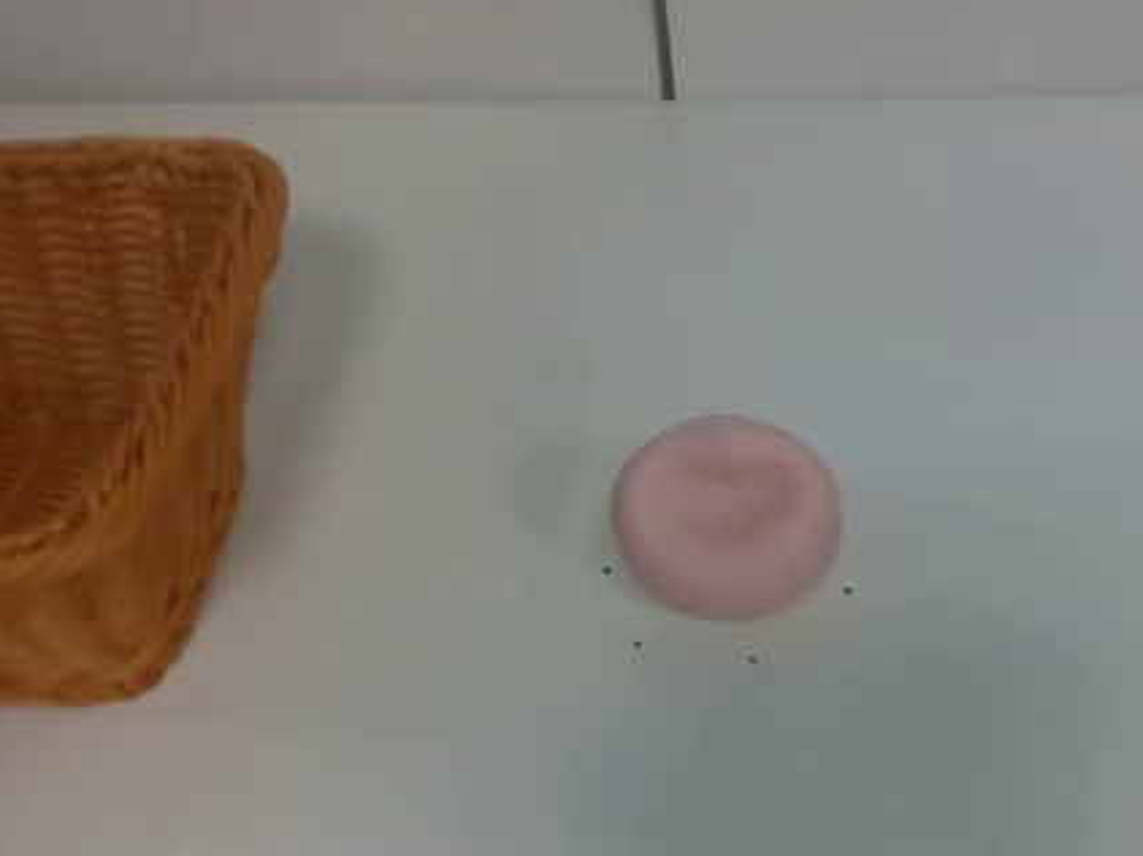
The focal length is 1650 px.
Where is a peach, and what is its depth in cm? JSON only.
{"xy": [727, 513], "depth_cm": 48.8}
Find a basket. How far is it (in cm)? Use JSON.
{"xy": [71, 407], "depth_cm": 55.2}
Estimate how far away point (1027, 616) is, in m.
0.494
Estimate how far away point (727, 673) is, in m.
0.482
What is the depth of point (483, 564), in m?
0.511
